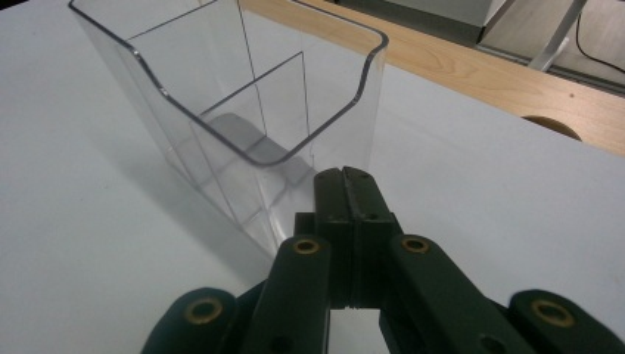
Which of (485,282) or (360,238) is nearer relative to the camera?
(360,238)

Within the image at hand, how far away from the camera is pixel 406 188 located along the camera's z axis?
19.1 centimetres

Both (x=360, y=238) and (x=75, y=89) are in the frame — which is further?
(x=75, y=89)

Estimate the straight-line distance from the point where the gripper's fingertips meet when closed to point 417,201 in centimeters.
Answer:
8.9

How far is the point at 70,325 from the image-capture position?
15.1 cm

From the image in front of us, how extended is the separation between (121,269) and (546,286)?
212 mm

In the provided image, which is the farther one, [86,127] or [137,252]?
[86,127]

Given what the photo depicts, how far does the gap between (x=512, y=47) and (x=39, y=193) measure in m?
1.641

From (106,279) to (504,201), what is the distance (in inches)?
8.66

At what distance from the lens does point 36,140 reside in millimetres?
232

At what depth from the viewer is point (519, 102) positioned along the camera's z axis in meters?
0.263

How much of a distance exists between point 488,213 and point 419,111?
0.293 ft

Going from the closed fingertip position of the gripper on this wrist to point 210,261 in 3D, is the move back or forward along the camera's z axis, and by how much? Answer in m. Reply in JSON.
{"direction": "forward", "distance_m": 0.055}

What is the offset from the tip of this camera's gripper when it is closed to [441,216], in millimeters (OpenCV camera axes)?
(63, 15, 66)

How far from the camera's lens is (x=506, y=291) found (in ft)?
0.496

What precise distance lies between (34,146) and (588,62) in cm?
170.7

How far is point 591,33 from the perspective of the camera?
4.499 ft

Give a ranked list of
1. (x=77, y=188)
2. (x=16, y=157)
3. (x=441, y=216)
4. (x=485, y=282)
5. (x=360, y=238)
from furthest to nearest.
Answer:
1. (x=16, y=157)
2. (x=77, y=188)
3. (x=441, y=216)
4. (x=485, y=282)
5. (x=360, y=238)

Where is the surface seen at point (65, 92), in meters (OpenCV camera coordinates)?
(-0.207, -0.071, 0.267)

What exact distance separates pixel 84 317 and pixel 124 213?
0.193 ft

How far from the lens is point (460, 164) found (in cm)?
20.0

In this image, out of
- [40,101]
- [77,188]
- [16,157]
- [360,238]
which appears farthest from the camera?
[40,101]

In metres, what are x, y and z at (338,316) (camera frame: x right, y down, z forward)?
(0.012, 0.065, 0.148)

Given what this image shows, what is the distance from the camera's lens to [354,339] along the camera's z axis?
141mm

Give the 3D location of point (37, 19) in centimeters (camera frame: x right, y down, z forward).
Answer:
(-29.8, -17.0, 34.7)

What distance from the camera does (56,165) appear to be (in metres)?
0.215

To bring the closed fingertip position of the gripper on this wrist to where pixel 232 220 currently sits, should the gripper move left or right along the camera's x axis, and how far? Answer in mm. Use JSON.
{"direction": "left", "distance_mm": 53}
